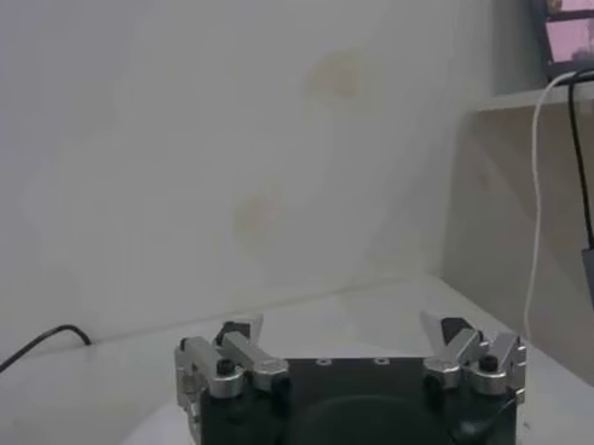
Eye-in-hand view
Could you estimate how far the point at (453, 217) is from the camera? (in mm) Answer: ~640 mm
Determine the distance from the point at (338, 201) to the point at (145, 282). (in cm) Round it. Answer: ~30 cm
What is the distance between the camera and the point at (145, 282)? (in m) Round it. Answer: ~0.58 m
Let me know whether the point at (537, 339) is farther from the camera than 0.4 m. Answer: yes
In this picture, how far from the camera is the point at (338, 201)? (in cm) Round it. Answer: ~61 cm
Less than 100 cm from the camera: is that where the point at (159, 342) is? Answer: yes
